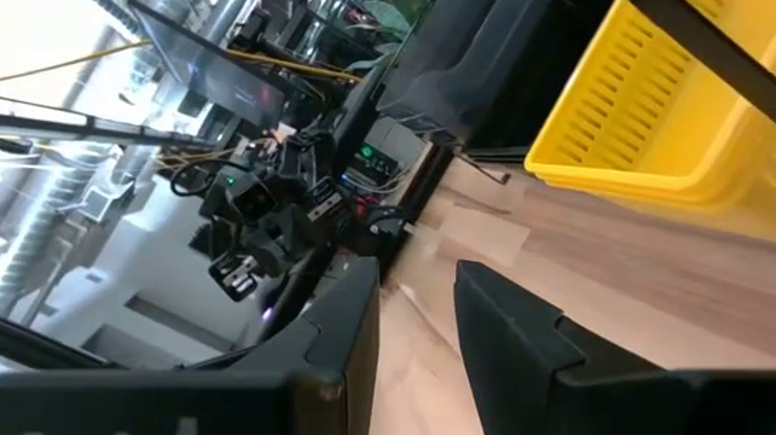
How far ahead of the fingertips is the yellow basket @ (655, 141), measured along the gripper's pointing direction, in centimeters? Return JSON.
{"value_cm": 15.7}

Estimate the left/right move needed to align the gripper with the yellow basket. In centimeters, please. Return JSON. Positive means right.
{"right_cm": 14.5}

